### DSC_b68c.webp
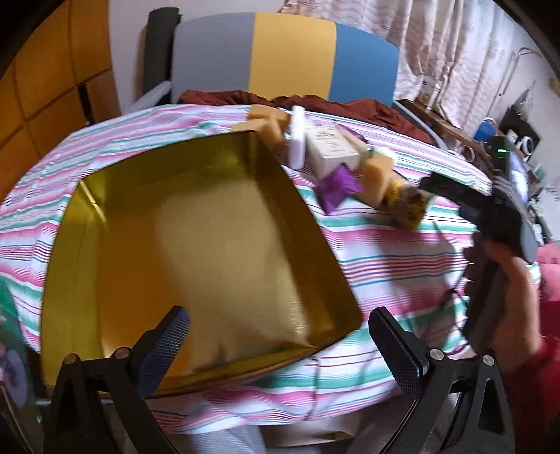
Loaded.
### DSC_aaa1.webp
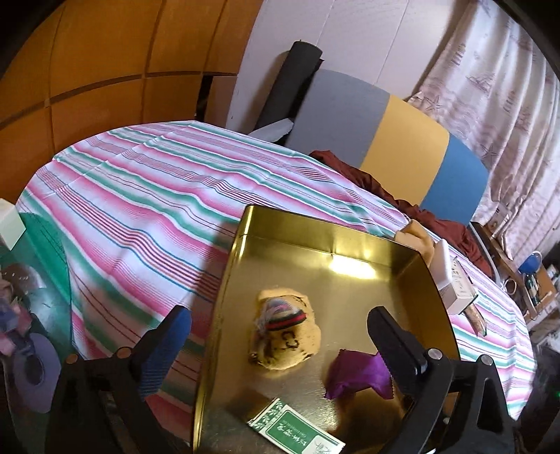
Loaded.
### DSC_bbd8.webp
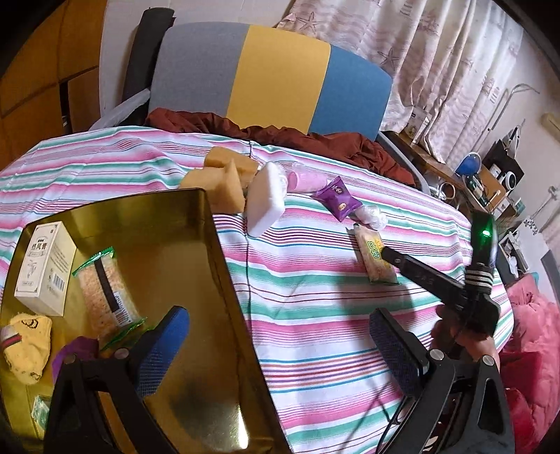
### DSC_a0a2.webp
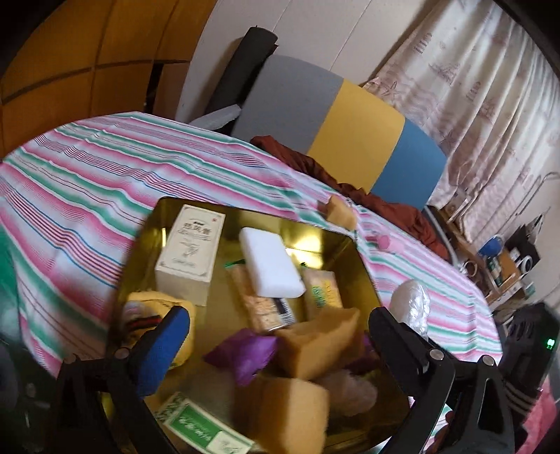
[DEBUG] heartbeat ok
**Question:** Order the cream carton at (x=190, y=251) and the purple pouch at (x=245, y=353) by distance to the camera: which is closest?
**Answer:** purple pouch

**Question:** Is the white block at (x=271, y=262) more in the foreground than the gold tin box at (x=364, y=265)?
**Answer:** Yes.

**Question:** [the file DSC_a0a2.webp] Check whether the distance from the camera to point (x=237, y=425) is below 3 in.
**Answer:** No.

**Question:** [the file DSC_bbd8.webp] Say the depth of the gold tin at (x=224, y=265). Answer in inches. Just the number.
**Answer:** 7.1

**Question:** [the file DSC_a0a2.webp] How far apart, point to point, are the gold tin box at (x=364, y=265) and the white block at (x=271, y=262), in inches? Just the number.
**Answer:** 5.1

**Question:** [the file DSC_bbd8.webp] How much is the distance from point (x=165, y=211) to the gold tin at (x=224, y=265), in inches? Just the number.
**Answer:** 4.6

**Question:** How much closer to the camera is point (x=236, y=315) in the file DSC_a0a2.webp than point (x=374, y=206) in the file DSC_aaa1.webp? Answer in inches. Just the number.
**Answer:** 9.5

